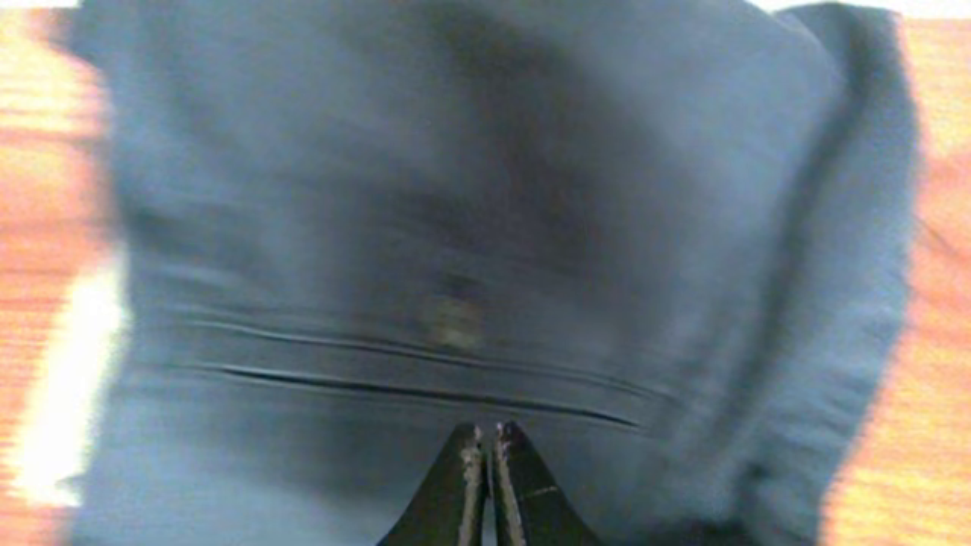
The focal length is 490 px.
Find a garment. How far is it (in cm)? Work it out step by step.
Location: (537, 213)
Opposite edges: (129, 273), (905, 273)
Span in the image = 905 - 129 = 776 px
Real span: about 35.2 cm
Depth = focal length * real span / span in the image = 490 * 35.2 / 776 = 22.2 cm
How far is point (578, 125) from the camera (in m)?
0.227
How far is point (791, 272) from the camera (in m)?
0.222
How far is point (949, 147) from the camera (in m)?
0.219
